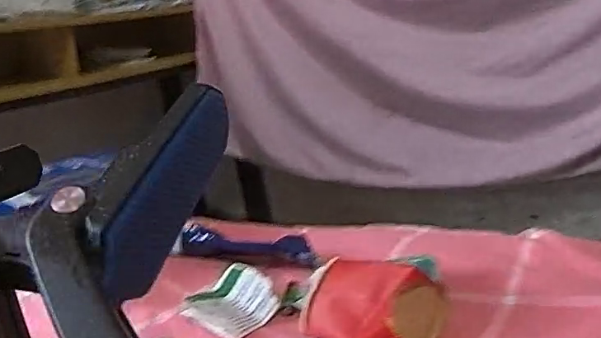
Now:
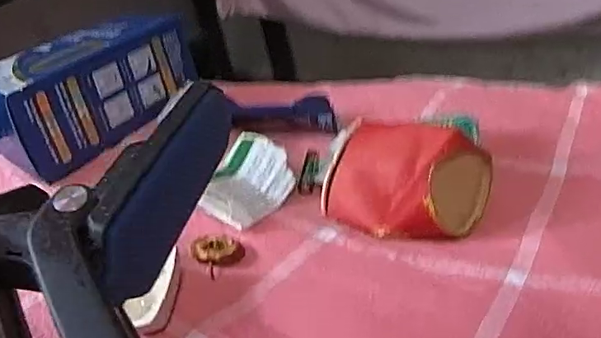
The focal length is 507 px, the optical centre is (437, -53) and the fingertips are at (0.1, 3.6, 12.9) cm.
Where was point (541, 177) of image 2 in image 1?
[491, 306]
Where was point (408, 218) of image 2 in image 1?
[375, 336]
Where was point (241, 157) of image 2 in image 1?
[230, 283]
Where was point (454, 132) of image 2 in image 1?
[414, 270]
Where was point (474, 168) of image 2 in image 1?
[432, 298]
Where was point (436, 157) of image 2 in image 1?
[399, 288]
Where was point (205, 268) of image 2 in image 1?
out of view
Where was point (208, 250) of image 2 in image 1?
out of view
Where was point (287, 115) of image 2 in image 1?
[270, 251]
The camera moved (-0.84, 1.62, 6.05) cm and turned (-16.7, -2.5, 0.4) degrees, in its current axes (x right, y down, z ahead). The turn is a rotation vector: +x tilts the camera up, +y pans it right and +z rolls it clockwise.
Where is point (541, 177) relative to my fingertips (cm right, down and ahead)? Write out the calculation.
Match in image 1: (491, 306)
Lens distortion: too large to triangulate
Depth: about 27.2 cm
Right of the camera: about 6.1 cm
Down from the camera: about 13.5 cm
Offset = (right, down, depth) - fingertips = (6.1, 13.5, 27.2) - (0.1, 3.6, 12.9) = (6.0, 9.9, 14.3) cm
Between the fingers? no
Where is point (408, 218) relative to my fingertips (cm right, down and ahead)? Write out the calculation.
Match in image 1: (375, 336)
Lens distortion: too large to triangulate
Depth: about 22.2 cm
Right of the camera: about -1.4 cm
Down from the camera: about 13.3 cm
Offset = (right, down, depth) - fingertips = (-1.4, 13.3, 22.2) - (0.1, 3.6, 12.9) = (-1.5, 9.7, 9.3) cm
Between the fingers? no
